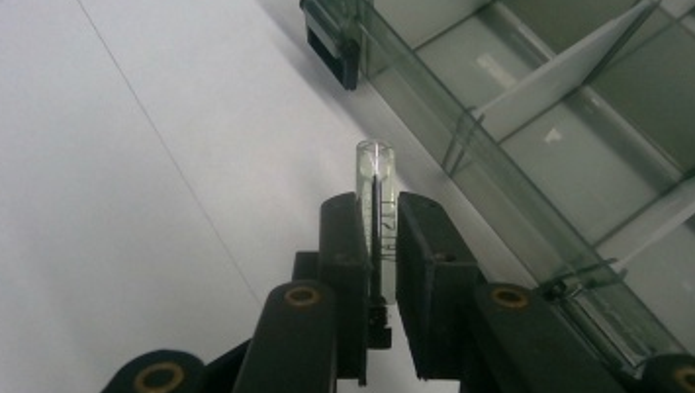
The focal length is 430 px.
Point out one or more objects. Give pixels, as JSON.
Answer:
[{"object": "small clear tube", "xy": [374, 184]}]

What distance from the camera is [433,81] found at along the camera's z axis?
115 mm

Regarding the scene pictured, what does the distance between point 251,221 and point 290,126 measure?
39 millimetres

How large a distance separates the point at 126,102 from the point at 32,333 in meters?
0.089

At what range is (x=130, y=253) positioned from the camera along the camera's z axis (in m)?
0.145

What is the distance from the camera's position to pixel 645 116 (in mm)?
143

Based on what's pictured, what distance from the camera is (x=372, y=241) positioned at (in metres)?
0.094

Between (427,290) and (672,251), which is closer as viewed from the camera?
(427,290)

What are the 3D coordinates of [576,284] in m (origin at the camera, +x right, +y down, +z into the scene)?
(0.056, 0.021, 0.104)

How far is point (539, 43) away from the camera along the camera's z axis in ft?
0.534

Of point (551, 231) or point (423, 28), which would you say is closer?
point (551, 231)

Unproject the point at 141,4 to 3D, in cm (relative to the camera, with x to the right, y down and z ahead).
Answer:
(-8.7, -8.2, 18.0)

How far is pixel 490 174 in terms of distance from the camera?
0.115 meters

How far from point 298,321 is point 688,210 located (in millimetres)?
94

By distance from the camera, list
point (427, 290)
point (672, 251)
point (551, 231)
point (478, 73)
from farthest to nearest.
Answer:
1. point (478, 73)
2. point (672, 251)
3. point (551, 231)
4. point (427, 290)

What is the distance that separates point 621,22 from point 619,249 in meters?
0.063

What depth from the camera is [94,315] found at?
13.8 centimetres

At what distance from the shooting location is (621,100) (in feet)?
0.484
